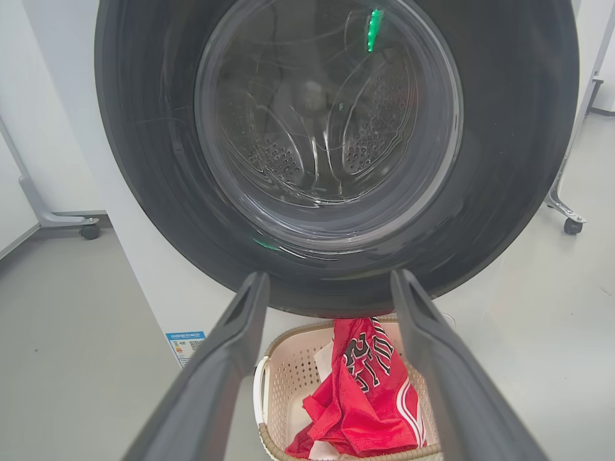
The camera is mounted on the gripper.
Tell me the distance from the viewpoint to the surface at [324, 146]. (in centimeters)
Approximately 42.6 cm
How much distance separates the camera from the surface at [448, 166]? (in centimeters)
Approximately 36.7 cm
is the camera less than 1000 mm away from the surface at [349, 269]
Yes
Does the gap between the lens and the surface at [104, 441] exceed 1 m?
No
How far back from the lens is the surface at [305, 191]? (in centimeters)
Approximately 45.7 cm
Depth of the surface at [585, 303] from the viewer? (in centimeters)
Approximately 70.6 cm
